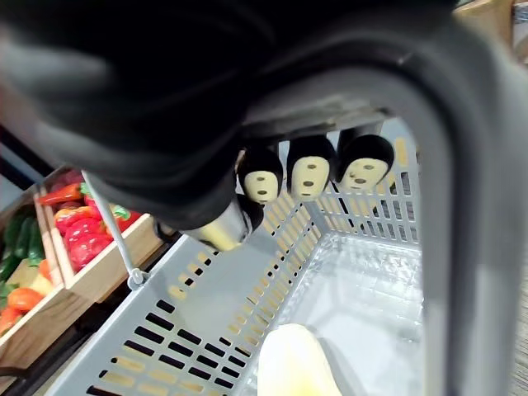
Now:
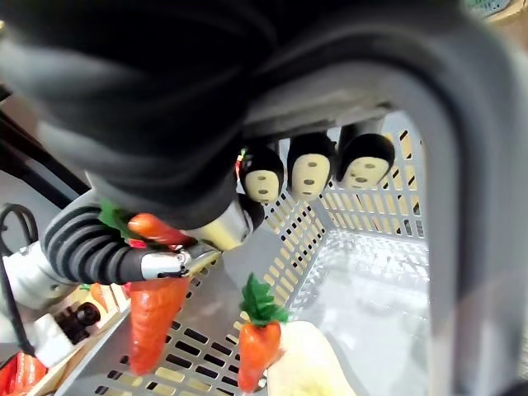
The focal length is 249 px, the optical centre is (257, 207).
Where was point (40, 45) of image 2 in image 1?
on the gripper
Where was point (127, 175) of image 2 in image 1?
on the gripper
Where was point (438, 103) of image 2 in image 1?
on the gripper
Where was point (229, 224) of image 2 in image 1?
on the gripper
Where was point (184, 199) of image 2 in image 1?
on the gripper
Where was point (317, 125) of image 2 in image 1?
on the gripper
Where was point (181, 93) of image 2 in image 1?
on the gripper
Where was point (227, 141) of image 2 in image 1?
on the gripper
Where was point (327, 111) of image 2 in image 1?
on the gripper
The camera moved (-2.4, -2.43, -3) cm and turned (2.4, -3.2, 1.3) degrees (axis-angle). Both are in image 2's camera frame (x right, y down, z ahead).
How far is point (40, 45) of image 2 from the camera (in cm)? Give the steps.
In image 1: it moves with the camera, so can't triangulate
Estimated depth ≈ 3.9 cm
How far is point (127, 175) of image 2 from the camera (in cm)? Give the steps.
In image 1: it moves with the camera, so can't triangulate
Estimated depth ≈ 5.9 cm
